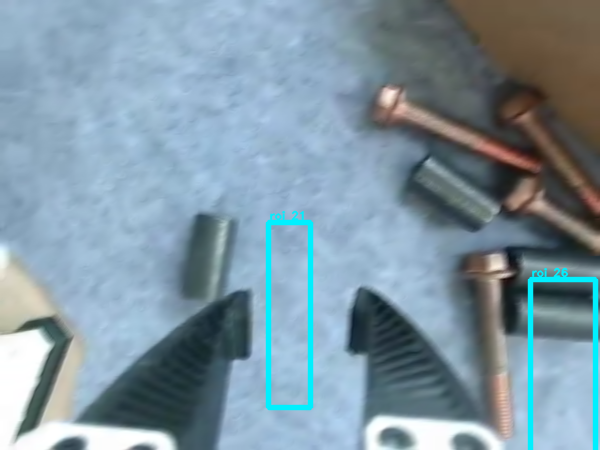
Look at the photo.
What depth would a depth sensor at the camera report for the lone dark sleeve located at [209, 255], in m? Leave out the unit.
0.177

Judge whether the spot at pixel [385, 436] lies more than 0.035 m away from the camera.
yes

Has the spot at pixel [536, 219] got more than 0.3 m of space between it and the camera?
no

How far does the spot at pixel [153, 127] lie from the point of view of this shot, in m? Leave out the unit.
0.191

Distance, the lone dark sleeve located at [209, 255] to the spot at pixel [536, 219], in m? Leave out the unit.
0.139

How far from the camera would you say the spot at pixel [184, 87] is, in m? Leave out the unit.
0.192

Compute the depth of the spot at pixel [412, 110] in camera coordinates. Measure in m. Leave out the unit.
0.176

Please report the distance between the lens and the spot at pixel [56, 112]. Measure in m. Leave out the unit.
0.193

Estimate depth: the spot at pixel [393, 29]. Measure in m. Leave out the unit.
0.191

